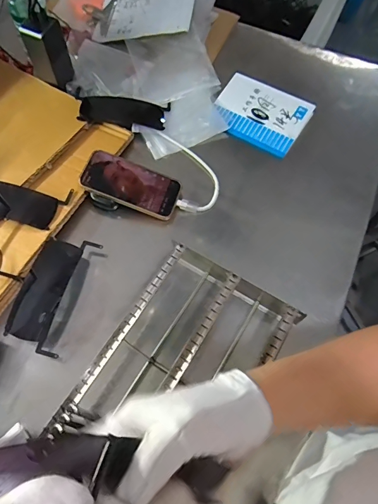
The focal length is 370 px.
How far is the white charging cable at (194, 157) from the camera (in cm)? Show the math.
Opposite edges: (144, 126), (196, 213)
Real size parallel to the image plane ~ 17.9 cm
Apparent size = sqrt((196 - 144)**2 + (213 - 126)**2) = 101 px
Distance from the camera = focal length * real size / apparent size = 370 * 17.9 / 101 = 65.6 cm
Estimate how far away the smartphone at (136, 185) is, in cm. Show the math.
Opposite edges: (84, 167), (176, 205)
Real size parallel to the image plane ~ 16.2 cm
Apparent size = sqrt((176 - 84)**2 + (205 - 167)**2) = 100 px
Distance from the camera = focal length * real size / apparent size = 370 * 16.2 / 100 = 59.9 cm
